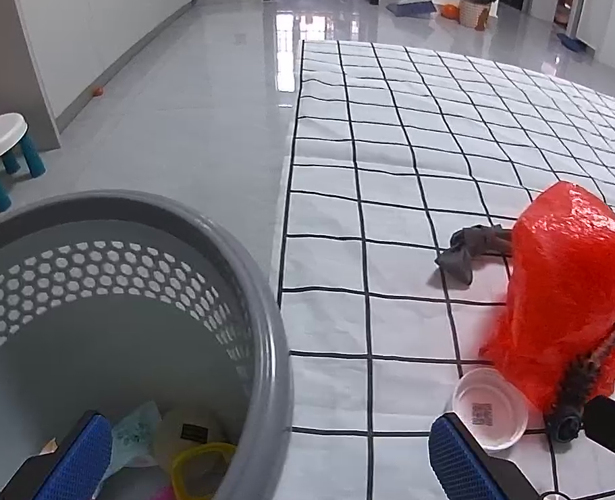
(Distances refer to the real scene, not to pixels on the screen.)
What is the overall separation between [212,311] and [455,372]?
0.151m

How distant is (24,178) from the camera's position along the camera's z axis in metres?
1.071

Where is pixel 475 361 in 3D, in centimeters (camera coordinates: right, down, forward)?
(8.7, 5.4, 19.5)

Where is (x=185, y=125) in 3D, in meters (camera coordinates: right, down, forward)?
(-0.379, -0.407, 1.250)

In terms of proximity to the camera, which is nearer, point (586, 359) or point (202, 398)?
point (586, 359)

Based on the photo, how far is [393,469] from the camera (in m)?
0.155

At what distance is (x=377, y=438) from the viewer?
16.5 cm

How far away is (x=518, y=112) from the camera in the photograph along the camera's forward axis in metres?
0.414

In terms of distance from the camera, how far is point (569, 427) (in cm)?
15.7

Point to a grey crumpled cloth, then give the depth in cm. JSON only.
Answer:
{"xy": [469, 251], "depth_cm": 23.5}

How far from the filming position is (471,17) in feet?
7.660

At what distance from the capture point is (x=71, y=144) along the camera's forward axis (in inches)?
46.91

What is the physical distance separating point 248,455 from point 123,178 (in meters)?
1.070

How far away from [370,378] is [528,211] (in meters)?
0.109

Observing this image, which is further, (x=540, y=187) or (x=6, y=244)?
(x=540, y=187)

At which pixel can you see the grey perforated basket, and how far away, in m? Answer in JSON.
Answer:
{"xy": [263, 321], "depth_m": 0.180}

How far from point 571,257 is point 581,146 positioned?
1.050ft

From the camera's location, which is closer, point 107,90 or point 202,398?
point 202,398

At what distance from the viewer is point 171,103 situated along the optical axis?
1371 mm
